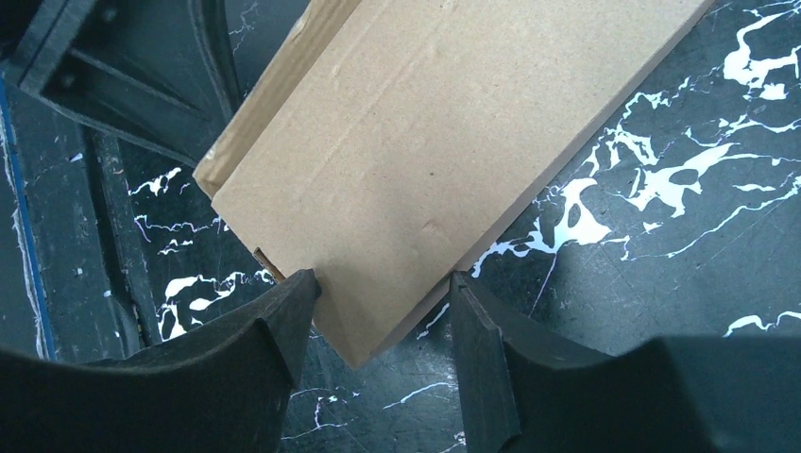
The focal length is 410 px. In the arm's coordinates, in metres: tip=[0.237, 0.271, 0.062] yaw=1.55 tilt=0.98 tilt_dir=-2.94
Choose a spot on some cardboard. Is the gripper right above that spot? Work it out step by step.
Cardboard: at (451, 98)
Going straight down, the gripper lands at: (379, 279)
Error right in the picture: about 0.030 m
Error up in the picture: about 0.060 m
Picture right, in the arm's axes = (cos(yaw), sin(yaw)) = (cos(1.55), sin(1.55)) = (0.021, 1.000)
Picture up, in the arm's axes = (-sin(yaw), cos(yaw)) = (-1.000, 0.021)
Move = error right * picture right + error up * picture up = 0.030 * (0.021, 1.000) + 0.060 * (-1.000, 0.021) = (-0.059, 0.031) m
Target = tip + move = (0.237, 0.271) + (-0.059, 0.031) = (0.178, 0.302) m
Length of the move = sqrt((-0.059)^2 + 0.031^2) = 0.067 m
Lined up (within 0.02 m)? 0.067 >= 0.02, so no
